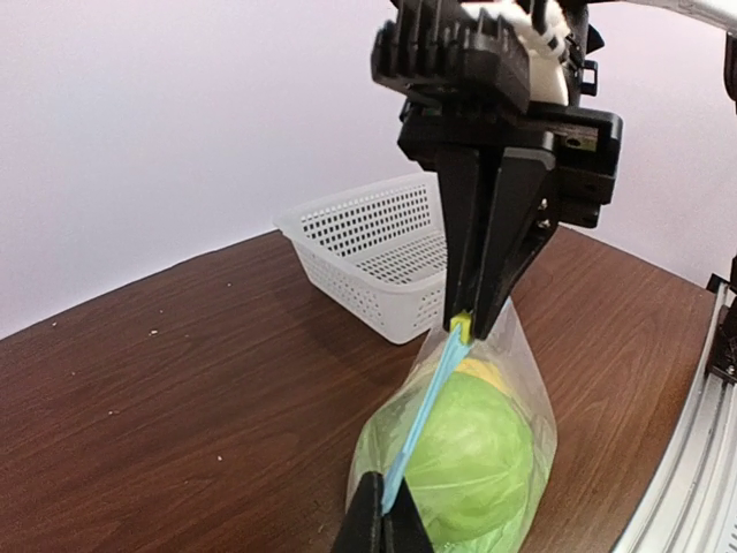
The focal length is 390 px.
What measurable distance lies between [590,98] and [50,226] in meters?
1.003

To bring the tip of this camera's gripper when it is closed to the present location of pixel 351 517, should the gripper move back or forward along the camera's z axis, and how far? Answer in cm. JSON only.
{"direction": "back", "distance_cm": 2.3}

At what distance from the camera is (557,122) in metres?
0.134

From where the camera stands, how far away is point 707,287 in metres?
0.572

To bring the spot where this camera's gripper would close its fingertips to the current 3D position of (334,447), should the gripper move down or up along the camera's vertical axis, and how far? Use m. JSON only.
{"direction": "down", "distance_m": 0.089}

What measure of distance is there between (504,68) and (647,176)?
29.07 inches

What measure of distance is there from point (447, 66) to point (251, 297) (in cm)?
49.6

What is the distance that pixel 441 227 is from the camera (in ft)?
2.277

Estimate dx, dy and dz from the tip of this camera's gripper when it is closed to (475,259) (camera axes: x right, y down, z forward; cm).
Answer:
(3.9, -6.5, 6.3)

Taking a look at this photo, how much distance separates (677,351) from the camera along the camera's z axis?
404 mm

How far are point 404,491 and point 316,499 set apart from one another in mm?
241

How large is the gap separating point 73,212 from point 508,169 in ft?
2.121

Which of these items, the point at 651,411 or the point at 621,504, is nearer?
the point at 621,504

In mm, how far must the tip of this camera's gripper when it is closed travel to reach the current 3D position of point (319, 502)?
224

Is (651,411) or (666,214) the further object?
(666,214)

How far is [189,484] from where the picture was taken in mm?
282

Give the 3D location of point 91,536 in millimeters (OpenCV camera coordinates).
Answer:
(-245, 211, 221)

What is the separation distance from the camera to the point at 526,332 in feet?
1.486

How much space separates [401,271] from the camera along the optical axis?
1.865 ft

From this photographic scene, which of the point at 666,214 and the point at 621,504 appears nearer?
the point at 621,504

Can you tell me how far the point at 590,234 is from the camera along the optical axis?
731 mm

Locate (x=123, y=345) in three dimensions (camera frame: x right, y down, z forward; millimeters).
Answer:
(-338, 75, 435)

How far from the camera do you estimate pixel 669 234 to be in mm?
607

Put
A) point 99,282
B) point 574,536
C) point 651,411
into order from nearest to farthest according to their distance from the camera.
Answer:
point 574,536
point 651,411
point 99,282

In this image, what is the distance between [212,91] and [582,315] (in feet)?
2.226

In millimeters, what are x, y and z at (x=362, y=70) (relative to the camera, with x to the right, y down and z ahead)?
(-35, -458, 731)

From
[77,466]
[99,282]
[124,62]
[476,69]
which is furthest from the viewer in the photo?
[99,282]
